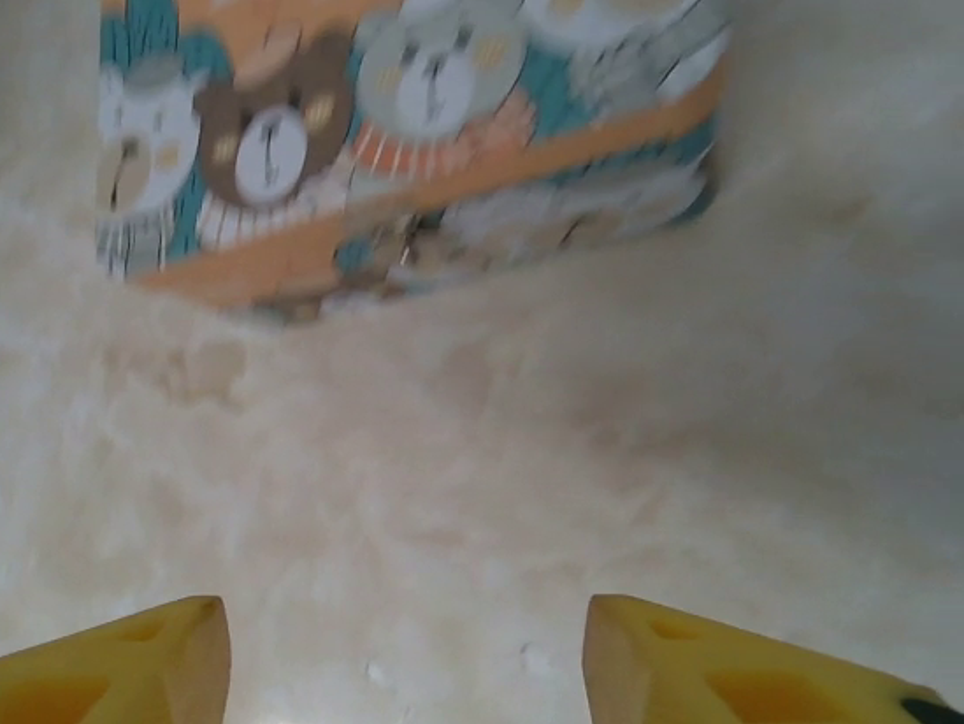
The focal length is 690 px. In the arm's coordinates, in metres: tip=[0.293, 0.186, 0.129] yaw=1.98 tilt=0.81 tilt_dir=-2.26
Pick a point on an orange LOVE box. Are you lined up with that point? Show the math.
Orange LOVE box: at (345, 123)
Going straight down, the gripper lands at: (580, 587)
Offset right in the image ≈ -0.036 m
Offset up in the image ≈ 0.115 m
Image right, in the arm's axes = (cos(yaw), sin(yaw)) = (cos(1.98), sin(1.98)) = (-0.398, 0.917)
Image up, in the arm's axes = (-sin(yaw), cos(yaw)) = (-0.917, -0.398)
Move = offset right × image right + offset up × image up = -0.036 × (-0.398, 0.917) + 0.115 × (-0.917, -0.398) = (-0.091, -0.079) m
Target = tip + move = (0.293, 0.186) + (-0.091, -0.079) = (0.202, 0.107) m
Length of the move = √((-0.091)² + (-0.079)²) = 0.121 m
Lined up (within 0.02 m)? 0.121 ≥ 0.02, so no
